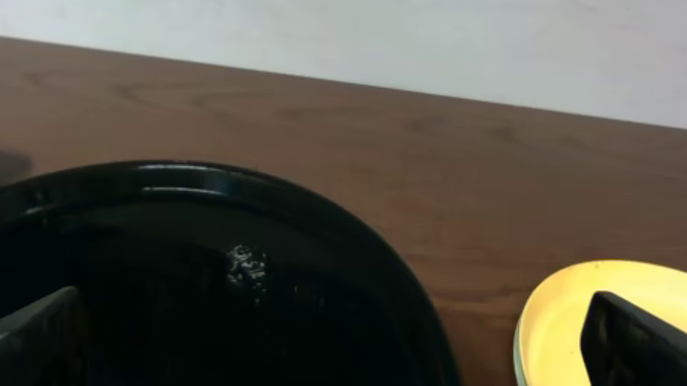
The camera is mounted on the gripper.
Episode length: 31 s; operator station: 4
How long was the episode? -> 31 seconds
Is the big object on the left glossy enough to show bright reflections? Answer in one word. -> Yes
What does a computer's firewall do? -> Filters network traffic
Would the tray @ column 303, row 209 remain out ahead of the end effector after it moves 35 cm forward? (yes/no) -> no
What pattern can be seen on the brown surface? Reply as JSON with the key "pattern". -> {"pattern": "wood grain"}
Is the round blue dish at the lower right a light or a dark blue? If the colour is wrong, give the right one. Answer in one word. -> Yellow
